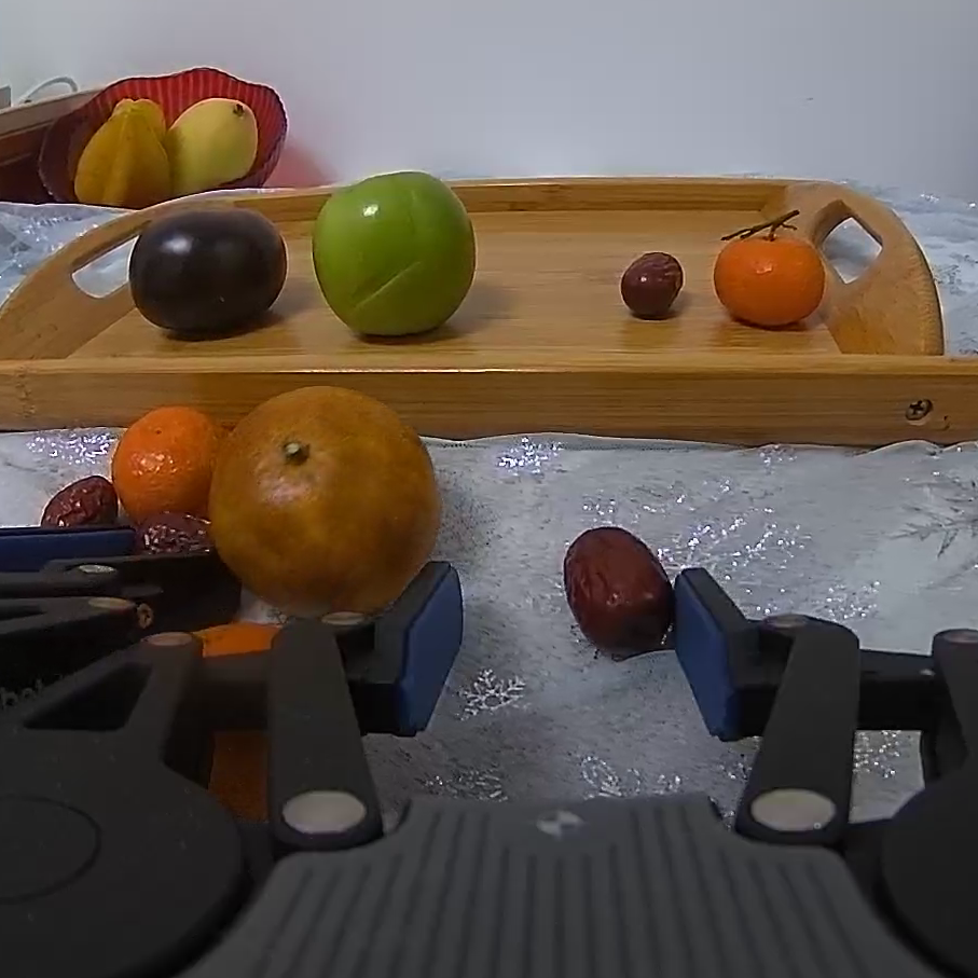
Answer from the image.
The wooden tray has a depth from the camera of 8 in.
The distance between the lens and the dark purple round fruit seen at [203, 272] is 11 in.
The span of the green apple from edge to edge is 2 in.
